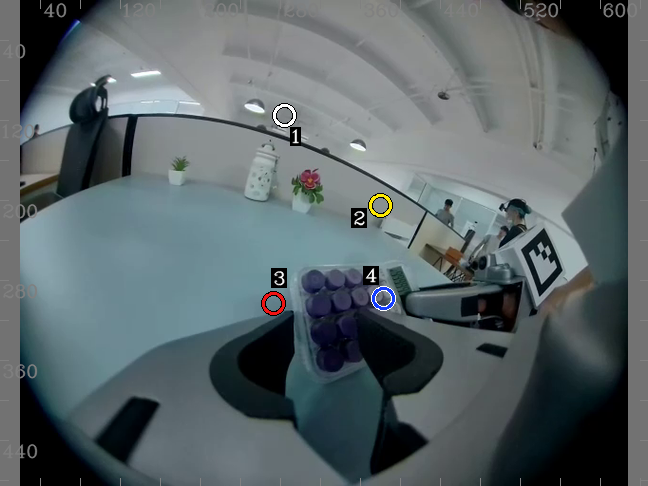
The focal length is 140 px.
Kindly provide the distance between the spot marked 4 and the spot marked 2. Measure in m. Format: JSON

{"value_m": 0.77}

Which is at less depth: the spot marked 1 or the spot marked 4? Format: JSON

{"value": "spot marked 4"}

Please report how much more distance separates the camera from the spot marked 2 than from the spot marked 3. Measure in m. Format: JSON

{"value_m": 0.64}

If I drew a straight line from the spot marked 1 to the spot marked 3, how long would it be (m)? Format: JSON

{"value_m": 6.11}

